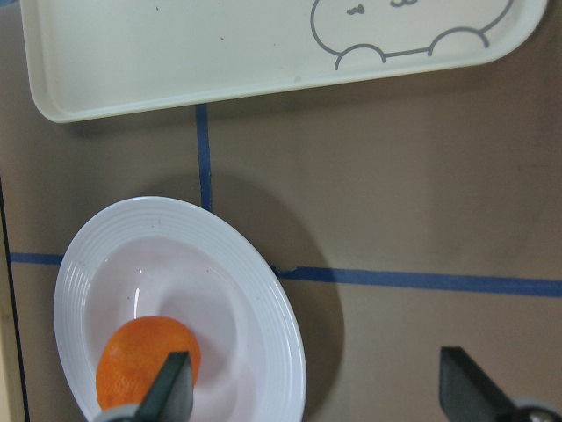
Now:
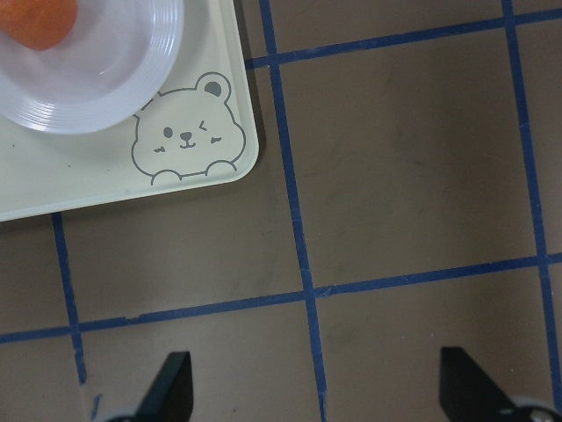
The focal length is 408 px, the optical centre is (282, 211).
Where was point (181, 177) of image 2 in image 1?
[385, 57]
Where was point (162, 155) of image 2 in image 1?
[360, 19]
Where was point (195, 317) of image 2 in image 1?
[376, 288]
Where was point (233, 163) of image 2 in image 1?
[483, 33]
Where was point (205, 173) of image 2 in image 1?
[428, 51]
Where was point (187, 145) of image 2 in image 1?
[403, 1]
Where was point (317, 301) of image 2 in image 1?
out of view
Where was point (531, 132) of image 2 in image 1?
out of view
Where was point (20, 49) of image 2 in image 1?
out of view
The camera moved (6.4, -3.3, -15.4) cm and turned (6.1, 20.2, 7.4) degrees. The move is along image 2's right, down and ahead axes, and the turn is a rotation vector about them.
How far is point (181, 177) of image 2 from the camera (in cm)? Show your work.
In image 1: (385, 57)
Lens distortion: small
With the camera's turn undone = (385, 57) rotated by (-6.1, -20.2, -7.4) degrees = (221, 105)
Disparity in y = 105 − 177 = -72 px
Pixels from centre = 105 − 211 = -106 px
Depth = (focal length × move down − pixels from centre × move ahead) / disparity = (408 × (-3.3) − (-106) × (-15.4)) / (-72) = (-1346.4 − 1632.4) / (-72) = -2978.8 / (-72) = 41.4 cm
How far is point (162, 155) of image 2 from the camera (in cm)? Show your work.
In image 1: (360, 19)
Lens distortion: small
With the camera's turn undone = (360, 19) rotated by (-6.1, -20.2, -7.4) degrees = (193, 70)
Disparity in y = 70 − 155 = -85 px
Pixels from centre = 70 − 211 = -141 px
Depth = (focal length × move down − pixels from centre × move ahead) / disparity = (408 × (-3.3) − (-141) × (-15.4)) / (-85) = (-1346.4 − 2171.4) / (-85) = -3517.8 / (-85) = 41.4 cm
